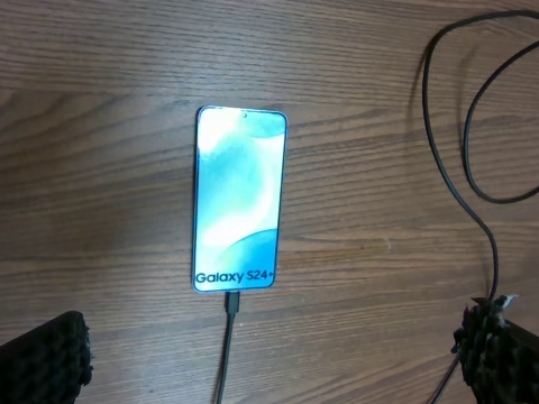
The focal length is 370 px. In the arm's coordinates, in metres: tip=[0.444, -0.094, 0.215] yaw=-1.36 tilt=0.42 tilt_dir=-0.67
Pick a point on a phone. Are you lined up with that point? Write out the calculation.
Phone: pixel (239, 134)
Spot straight below the gripper: (176, 193)
Gap right in the picture: about 0.051 m
Gap up in the picture: about 0.048 m
Picture right, in the arm's axes = (cos(yaw), sin(yaw)) = (cos(-1.36), sin(-1.36)) = (0.209, -0.978)
Picture up, in the arm's axes = (-sin(yaw), cos(yaw)) = (0.978, 0.209)
Move = gap right * picture right + gap up * picture up = 0.051 * (0.209, -0.978) + 0.048 * (0.978, 0.209) = (0.058, -0.040) m
Target = tip + move = (0.444, -0.094) + (0.058, -0.040) = (0.502, -0.134) m
Length of the move = sqrt(0.058^2 + (-0.040)^2) = 0.070 m
Lined up (within 0.02 m)? 0.070 >= 0.02, so no
